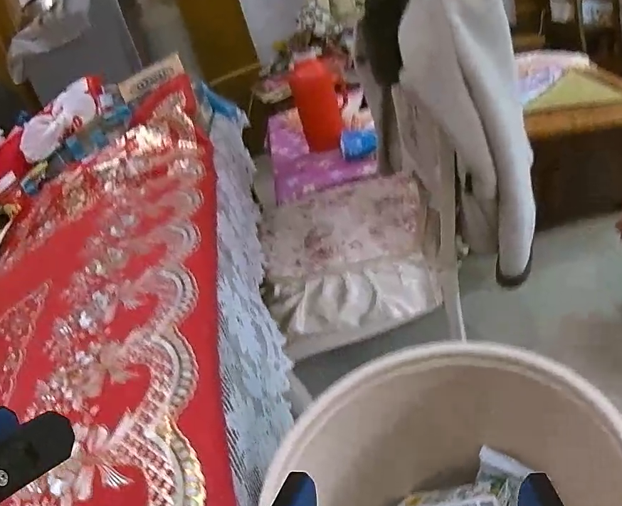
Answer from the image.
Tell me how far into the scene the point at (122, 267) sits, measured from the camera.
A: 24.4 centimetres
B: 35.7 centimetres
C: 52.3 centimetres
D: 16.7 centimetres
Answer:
C: 52.3 centimetres
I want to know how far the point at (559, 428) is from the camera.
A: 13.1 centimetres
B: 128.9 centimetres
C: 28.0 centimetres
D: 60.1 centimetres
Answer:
C: 28.0 centimetres
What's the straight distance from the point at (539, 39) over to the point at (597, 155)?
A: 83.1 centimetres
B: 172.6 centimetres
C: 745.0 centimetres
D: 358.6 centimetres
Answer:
B: 172.6 centimetres
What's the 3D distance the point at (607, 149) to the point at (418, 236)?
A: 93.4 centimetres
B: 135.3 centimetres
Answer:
A: 93.4 centimetres
